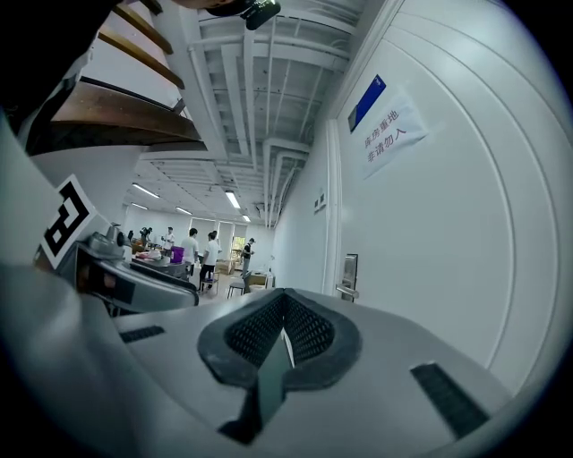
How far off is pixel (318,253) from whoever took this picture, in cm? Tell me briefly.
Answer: Relative to the camera, pixel (318,253) sits at a depth of 83.9 cm.
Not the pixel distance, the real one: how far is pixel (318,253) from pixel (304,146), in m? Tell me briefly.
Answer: distance from pixel (318,253) to pixel (304,146) is roughly 1.149 m
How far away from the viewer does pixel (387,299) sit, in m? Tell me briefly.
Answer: Pixel (387,299) is at a depth of 0.285 m.
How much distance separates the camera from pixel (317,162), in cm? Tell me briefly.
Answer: Along the camera's viewing axis, pixel (317,162) is 109.7 cm out.
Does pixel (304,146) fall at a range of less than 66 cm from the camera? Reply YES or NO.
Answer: NO
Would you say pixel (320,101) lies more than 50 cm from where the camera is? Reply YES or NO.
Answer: YES
